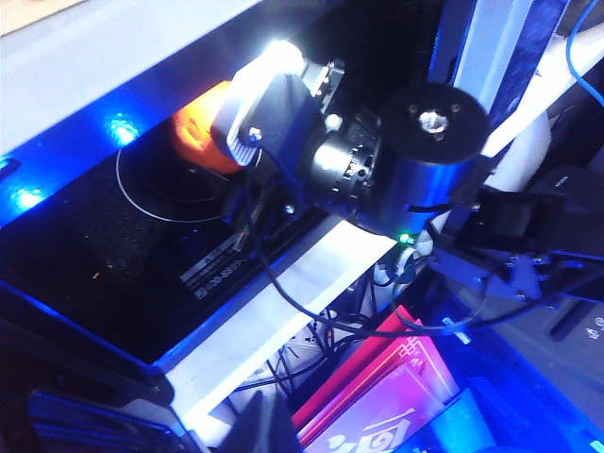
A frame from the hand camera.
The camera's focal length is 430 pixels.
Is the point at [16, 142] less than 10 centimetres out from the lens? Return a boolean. false
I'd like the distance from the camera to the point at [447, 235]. about 27.9 centimetres
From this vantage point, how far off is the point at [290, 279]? about 39.0 centimetres
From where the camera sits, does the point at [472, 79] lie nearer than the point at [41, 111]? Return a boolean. false
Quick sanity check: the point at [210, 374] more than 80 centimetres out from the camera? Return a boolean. false
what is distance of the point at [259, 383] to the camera about 74.0 centimetres
